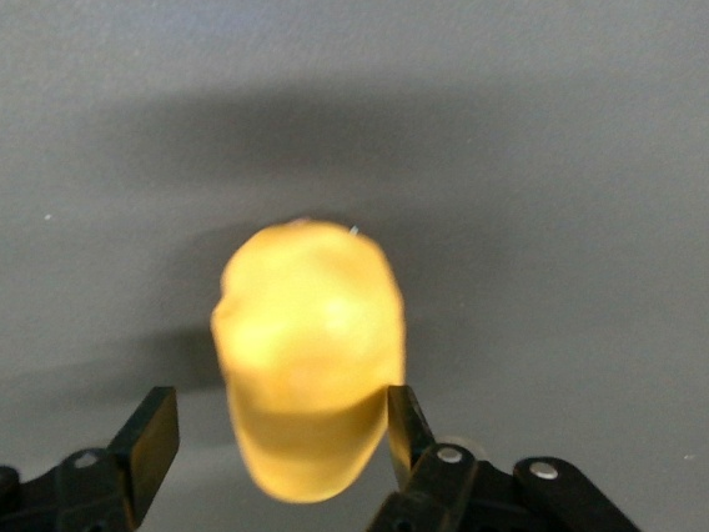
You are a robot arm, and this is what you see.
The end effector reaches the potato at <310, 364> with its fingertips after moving 0.009 m to the right, 0.031 m up and 0.026 m back.
